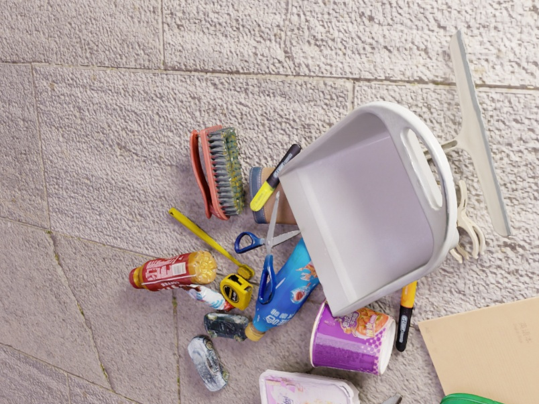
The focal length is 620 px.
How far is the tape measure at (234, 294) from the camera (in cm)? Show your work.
Edges: (221, 280), (250, 301)
Real size across the view ~ 5.9 cm
Apparent size = sqrt((250 - 221)**2 + (301 - 280)**2) = 36 px
Distance = focal length * real size / apparent size = 620 * 5.9 / 36 = 101.6 cm
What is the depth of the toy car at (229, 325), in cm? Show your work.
Edges: (203, 319), (247, 325)
Real size across the view ~ 7.6 cm
Apparent size = sqrt((247 - 203)**2 + (325 - 319)**2) = 44 px
Distance = focal length * real size / apparent size = 620 * 7.6 / 44 = 107.1 cm
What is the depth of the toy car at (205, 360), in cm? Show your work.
Edges: (194, 336), (221, 389)
Real size across the view ~ 10.6 cm
Apparent size = sqrt((221 - 194)**2 + (389 - 336)**2) = 59 px
Distance = focal length * real size / apparent size = 620 * 10.6 / 59 = 111.4 cm
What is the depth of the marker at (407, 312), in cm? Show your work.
Edges: (410, 283), (399, 351)
Real size across the view ~ 9.7 cm
Apparent size = sqrt((410 - 399)**2 + (351 - 283)**2) = 69 px
Distance = focal length * real size / apparent size = 620 * 9.7 / 69 = 87.2 cm
